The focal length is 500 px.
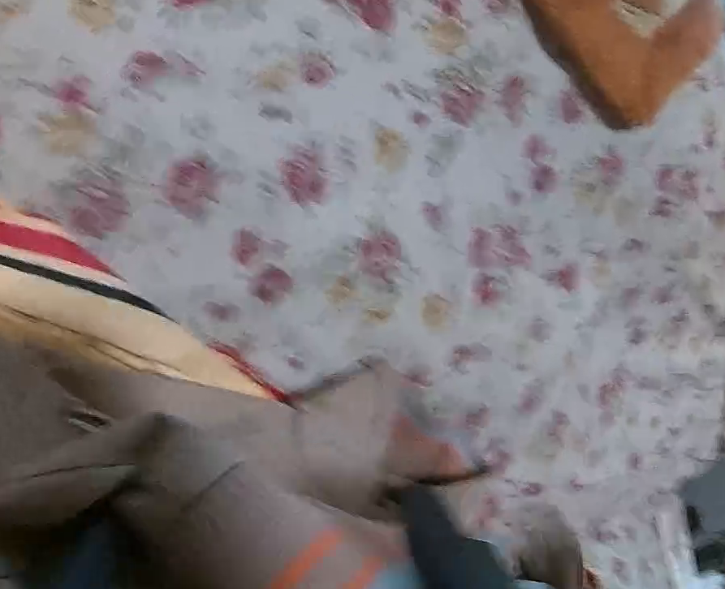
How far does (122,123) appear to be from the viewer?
205mm

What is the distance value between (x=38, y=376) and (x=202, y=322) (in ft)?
0.38

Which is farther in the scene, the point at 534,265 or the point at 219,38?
the point at 534,265

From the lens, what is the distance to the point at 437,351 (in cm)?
32.4

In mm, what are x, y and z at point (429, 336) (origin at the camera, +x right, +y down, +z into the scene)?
(43, 26, 318)

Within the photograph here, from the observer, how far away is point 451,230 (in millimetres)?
310

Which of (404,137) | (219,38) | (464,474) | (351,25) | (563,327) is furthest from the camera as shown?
(563,327)

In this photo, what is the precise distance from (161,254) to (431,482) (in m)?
0.23

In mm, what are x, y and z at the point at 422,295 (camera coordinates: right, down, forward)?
(37, 0, 308)

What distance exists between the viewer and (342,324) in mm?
288

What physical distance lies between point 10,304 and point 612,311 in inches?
18.58

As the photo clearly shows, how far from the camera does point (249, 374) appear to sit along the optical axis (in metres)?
0.28

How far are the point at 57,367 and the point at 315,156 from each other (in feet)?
0.53

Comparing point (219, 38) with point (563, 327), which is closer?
point (219, 38)

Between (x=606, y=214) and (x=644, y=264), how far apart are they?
0.09 metres

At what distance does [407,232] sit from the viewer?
0.963 ft

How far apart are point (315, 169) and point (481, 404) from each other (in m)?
0.21

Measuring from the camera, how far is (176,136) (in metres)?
0.22

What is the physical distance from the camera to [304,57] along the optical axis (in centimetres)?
24.1

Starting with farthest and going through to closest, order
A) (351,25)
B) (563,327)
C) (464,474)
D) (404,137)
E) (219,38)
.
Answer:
(563,327) → (464,474) → (404,137) → (351,25) → (219,38)

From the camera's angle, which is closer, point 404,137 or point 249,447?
point 249,447

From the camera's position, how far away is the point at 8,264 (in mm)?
185

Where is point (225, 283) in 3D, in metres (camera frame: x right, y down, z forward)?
(-0.070, -0.006, 0.253)
